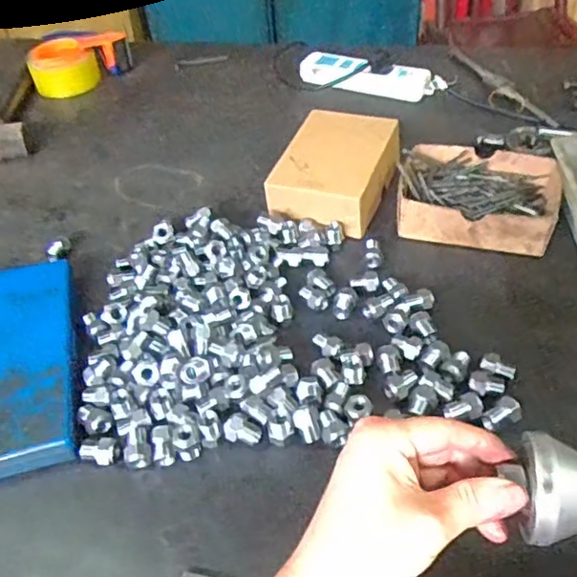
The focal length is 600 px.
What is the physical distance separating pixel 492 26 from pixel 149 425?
1747 mm

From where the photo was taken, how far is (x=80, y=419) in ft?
1.716

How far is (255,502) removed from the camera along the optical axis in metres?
0.482

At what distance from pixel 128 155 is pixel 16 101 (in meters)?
0.270

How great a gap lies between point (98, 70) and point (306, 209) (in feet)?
1.875

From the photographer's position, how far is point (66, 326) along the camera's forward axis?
1.960ft

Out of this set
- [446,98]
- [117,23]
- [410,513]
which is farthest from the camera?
[117,23]

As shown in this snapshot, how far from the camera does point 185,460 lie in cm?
51.2

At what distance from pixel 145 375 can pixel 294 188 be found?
0.937 ft

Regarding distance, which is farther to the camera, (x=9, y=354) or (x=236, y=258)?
(x=236, y=258)

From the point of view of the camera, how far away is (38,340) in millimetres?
581

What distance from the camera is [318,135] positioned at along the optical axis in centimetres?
75.5

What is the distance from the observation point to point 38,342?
22.84 inches

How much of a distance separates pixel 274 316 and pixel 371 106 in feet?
1.586

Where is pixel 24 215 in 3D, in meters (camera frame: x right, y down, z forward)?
(-0.343, -0.095, 0.786)

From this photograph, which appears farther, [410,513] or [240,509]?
[240,509]

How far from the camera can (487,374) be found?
533mm

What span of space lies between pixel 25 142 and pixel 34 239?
8.52 inches

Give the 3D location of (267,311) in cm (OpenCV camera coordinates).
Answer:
(-2.2, 2.4, 60.9)

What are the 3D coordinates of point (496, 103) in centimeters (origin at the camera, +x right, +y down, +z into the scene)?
(31.5, -28.0, 91.6)

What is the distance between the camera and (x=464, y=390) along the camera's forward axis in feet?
1.736

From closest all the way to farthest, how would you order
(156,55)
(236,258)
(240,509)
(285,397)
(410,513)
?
1. (410,513)
2. (240,509)
3. (285,397)
4. (236,258)
5. (156,55)

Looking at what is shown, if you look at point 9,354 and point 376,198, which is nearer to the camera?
point 9,354
